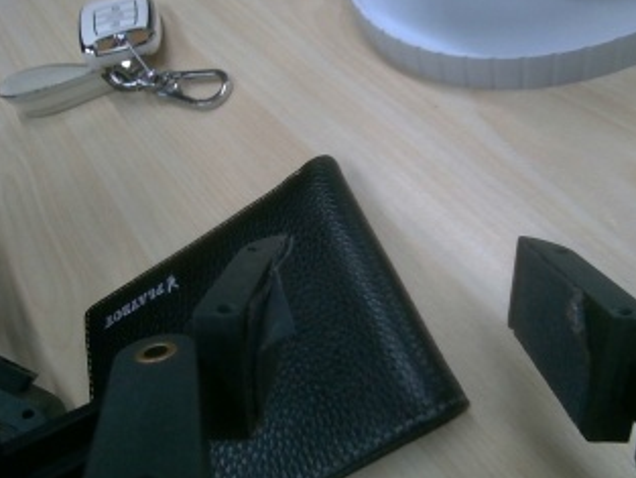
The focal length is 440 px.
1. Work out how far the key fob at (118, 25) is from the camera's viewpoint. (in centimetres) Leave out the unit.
23
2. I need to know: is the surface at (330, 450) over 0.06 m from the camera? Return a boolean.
True
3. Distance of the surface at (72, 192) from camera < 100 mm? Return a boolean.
False
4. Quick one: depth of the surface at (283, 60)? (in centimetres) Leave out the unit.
22
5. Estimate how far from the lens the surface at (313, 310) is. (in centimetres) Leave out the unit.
14
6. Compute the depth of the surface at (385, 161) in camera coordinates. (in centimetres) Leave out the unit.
17
